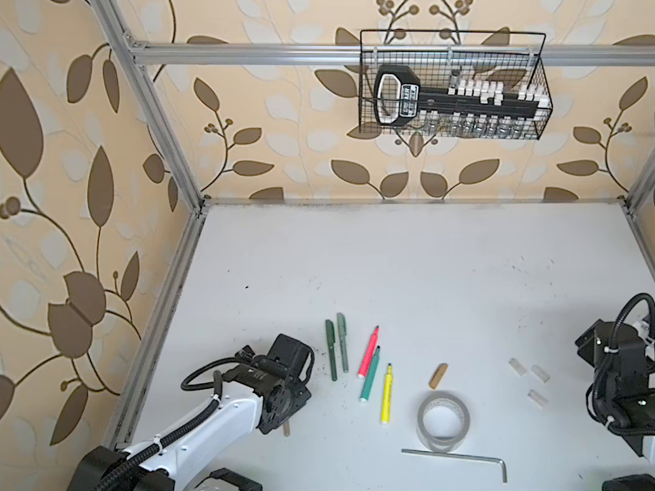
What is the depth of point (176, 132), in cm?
110.5
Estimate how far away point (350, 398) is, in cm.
89.6
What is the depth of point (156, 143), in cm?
108.8
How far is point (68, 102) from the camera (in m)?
0.790
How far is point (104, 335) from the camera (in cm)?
89.2
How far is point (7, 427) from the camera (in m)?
0.660
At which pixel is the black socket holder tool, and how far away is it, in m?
(400, 99), 0.852 m
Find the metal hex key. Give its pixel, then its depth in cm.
(459, 456), 82.5 cm
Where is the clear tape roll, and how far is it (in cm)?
(444, 420), 86.3 cm
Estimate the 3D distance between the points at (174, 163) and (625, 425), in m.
1.100
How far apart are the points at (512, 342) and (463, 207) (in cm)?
41.1
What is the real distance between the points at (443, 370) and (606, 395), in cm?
34.0
